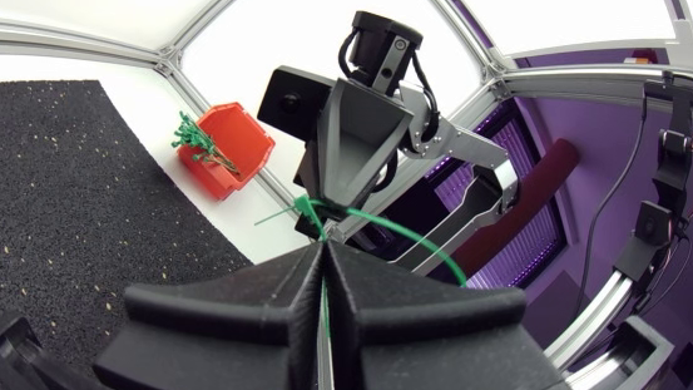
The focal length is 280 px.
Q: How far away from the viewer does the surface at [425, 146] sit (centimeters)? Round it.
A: 29 centimeters.
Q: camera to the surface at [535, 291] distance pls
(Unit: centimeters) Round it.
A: 292 centimeters.
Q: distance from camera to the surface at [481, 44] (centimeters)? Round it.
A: 71 centimeters.
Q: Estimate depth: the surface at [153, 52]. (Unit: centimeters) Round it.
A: 56 centimeters.
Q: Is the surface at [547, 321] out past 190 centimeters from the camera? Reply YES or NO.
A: YES.
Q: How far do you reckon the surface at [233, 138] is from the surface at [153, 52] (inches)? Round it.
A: 14 inches.
